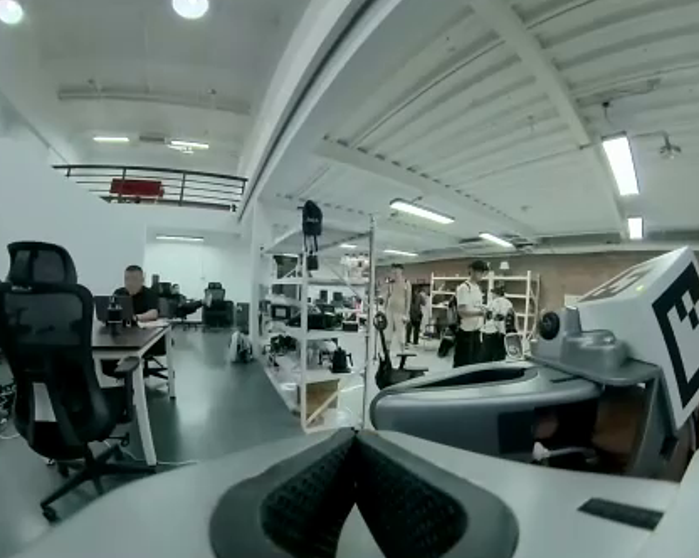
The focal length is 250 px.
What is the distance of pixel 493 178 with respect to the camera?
298.9cm

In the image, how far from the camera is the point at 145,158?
6695mm

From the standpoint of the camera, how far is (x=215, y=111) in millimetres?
6139

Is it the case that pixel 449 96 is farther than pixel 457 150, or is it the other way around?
pixel 457 150

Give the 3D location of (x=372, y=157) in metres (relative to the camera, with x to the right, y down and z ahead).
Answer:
(0.255, -1.399, 2.788)

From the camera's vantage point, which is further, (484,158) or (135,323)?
(484,158)

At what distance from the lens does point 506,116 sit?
186.5 centimetres

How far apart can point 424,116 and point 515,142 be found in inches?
38.95

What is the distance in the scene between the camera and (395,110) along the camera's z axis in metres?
2.031

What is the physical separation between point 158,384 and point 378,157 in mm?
3585

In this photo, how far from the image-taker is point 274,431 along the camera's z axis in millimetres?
1660

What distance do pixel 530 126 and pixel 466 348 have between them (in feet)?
8.042

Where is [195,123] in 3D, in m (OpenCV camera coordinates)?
(-4.627, -4.832, 6.519)

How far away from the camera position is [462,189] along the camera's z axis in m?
3.402

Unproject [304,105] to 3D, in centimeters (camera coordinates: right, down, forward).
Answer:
(-36.3, -144.2, 189.4)

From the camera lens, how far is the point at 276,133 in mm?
2476

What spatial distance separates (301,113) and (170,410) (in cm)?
276.9

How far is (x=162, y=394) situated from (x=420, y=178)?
3863 millimetres

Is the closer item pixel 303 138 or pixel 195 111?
pixel 303 138

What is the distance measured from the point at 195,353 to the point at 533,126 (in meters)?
5.170

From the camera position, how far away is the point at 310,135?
2.083m

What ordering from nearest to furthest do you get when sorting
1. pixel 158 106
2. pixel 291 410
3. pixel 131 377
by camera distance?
pixel 131 377 < pixel 291 410 < pixel 158 106

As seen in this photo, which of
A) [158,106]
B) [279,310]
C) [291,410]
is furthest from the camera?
[158,106]
